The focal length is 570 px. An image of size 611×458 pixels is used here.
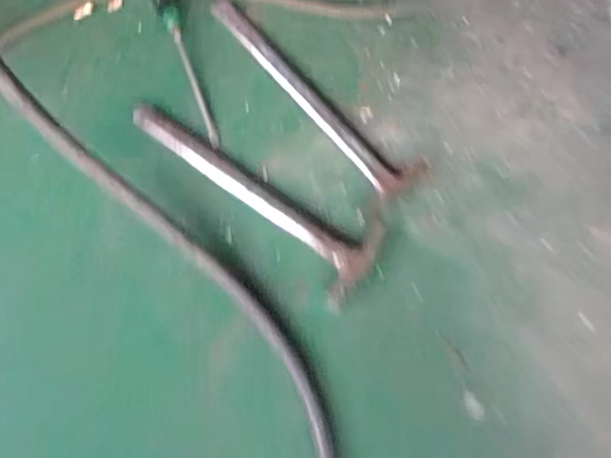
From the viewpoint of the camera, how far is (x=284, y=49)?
0.67 m

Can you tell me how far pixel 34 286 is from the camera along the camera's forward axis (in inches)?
22.85

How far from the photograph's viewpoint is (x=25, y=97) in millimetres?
509

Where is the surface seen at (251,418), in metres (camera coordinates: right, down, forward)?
(-0.054, 0.187, 0.568)

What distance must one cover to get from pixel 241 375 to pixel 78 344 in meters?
0.17

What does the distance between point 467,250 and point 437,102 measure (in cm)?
17.7

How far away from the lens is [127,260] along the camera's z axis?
60.1cm

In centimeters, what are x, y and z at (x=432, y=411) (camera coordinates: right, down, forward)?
(12.8, 18.5, 59.8)

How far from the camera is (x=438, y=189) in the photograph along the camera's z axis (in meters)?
0.64

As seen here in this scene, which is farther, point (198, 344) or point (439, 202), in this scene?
point (439, 202)

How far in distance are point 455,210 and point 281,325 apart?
0.23 meters

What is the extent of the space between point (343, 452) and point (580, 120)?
1.486 ft

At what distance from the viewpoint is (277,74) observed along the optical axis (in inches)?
25.46

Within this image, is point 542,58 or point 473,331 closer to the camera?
point 473,331

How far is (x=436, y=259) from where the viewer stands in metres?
0.63

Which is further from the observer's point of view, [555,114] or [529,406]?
[555,114]

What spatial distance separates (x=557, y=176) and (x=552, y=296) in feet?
0.44

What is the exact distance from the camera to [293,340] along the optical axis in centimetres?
58.5

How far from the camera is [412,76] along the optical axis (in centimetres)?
68.0

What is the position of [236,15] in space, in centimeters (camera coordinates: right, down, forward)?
(-8.3, -25.4, 66.5)

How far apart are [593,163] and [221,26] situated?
0.45 meters
